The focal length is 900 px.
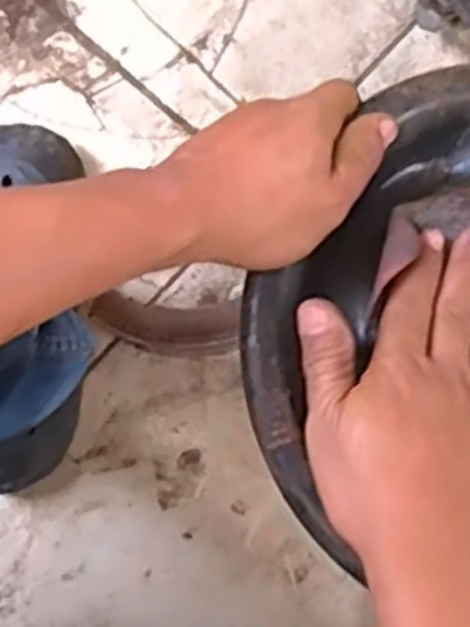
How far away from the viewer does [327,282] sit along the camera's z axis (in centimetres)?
44.4

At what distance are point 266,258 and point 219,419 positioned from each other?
35.3cm

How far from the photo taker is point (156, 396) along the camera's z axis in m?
0.739

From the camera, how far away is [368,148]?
0.405 m

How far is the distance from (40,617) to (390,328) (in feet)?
1.432

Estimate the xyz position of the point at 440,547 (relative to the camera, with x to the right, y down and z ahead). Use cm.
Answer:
(7.6, 8.5, 33.0)

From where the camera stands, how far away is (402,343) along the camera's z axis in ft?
1.296

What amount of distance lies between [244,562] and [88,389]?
18.4 cm

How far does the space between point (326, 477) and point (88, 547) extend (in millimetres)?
408

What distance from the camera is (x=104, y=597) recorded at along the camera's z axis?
713 millimetres

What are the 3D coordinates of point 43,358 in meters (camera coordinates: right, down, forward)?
(-0.126, 0.028, 0.622)

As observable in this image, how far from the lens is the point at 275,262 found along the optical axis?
40.0 centimetres

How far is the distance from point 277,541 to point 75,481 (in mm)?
165

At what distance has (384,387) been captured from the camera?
0.371m

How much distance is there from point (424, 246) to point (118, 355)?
1.268 feet

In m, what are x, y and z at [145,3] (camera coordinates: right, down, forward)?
(-0.079, -0.276, 0.794)

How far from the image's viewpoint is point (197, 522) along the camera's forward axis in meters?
0.719

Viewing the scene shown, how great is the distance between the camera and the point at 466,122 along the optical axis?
0.441 metres
